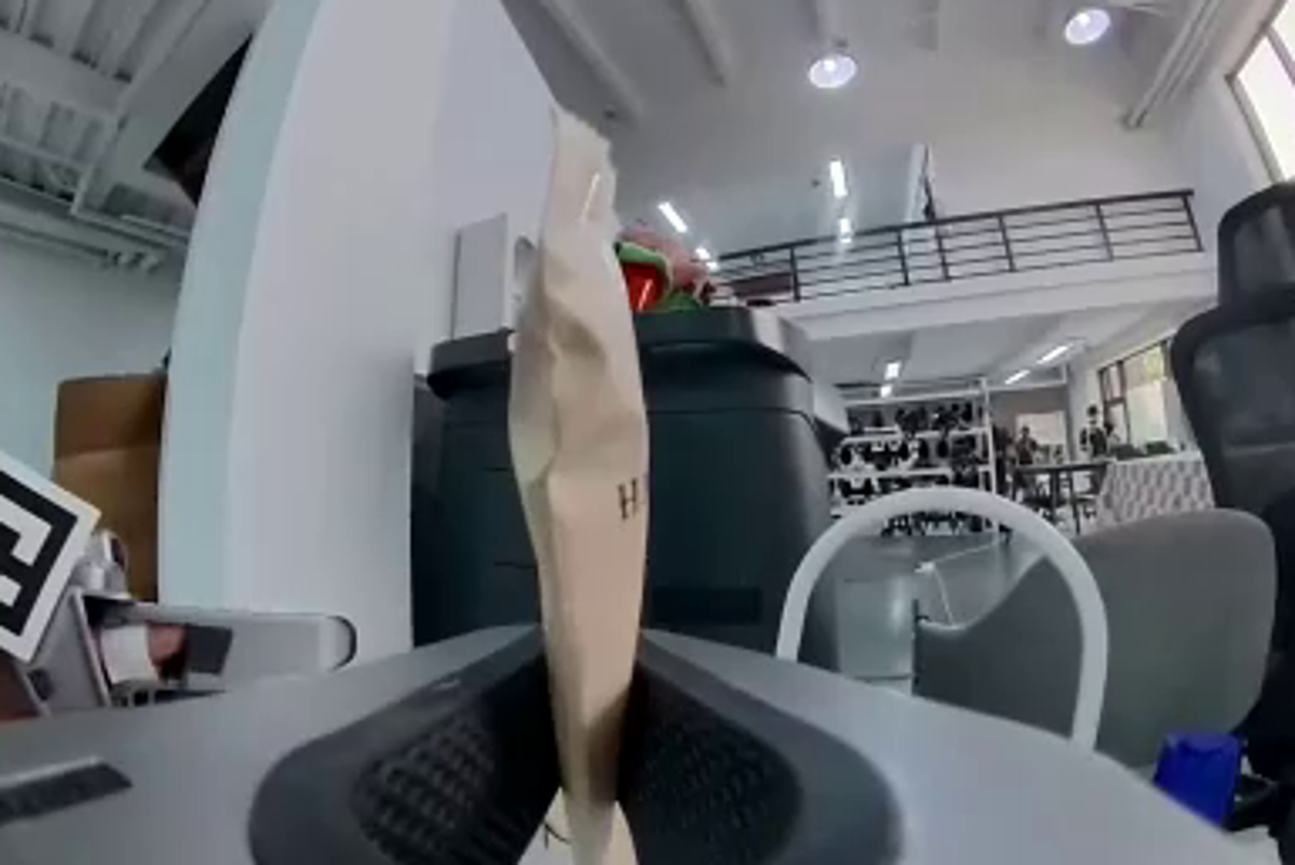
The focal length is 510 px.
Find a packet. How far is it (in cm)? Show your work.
Pixel: (573, 499)
Edges: (533, 545), (644, 545)
Size in pixels = 644 - 533 = 111 px
Physical size ~ 2.0 cm
Depth = focal length * physical size / size in pixels = 510 * 2.0 / 111 = 9.2 cm
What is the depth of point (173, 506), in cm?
48.8
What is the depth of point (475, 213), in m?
2.29
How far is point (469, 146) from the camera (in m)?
2.29
